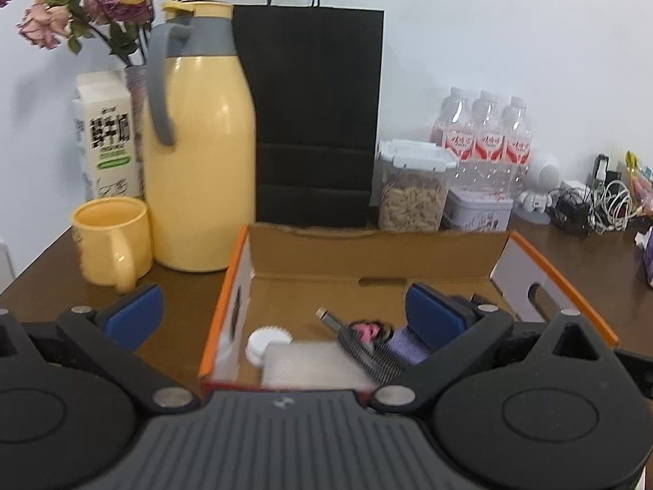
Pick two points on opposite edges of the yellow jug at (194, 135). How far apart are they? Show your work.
True span ≈ 13.6 cm
Edge pixels: (141, 143), (255, 126)
Span in the image = sqrt((255 - 141)^2 + (143 - 126)^2) = 115 px
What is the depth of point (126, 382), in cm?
6.3
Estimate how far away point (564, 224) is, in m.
0.59
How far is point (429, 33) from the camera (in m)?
0.59
